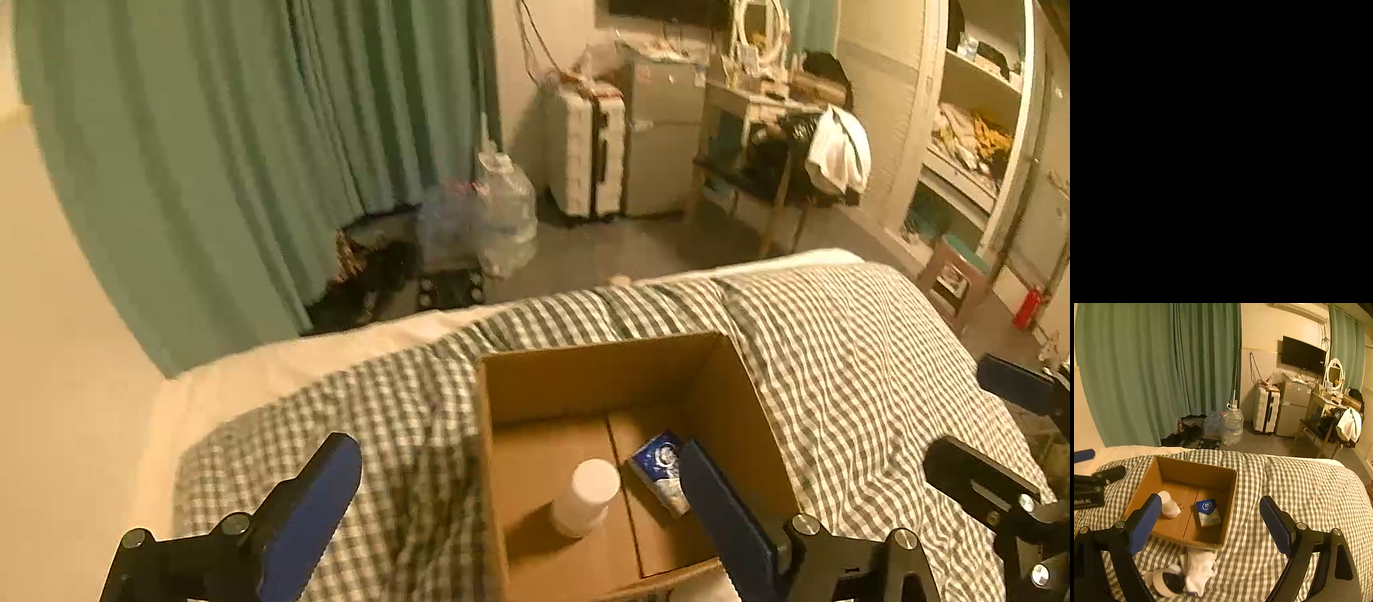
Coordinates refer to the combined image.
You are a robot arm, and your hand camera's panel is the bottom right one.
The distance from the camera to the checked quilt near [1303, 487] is 0.421 m.
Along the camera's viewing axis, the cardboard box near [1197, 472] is 0.365 m out.
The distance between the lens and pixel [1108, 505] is 0.335 m.
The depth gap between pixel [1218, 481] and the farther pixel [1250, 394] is 1.608 m.
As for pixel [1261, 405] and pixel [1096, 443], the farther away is pixel [1261, 405].
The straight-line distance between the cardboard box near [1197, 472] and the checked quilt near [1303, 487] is 0.354 m.
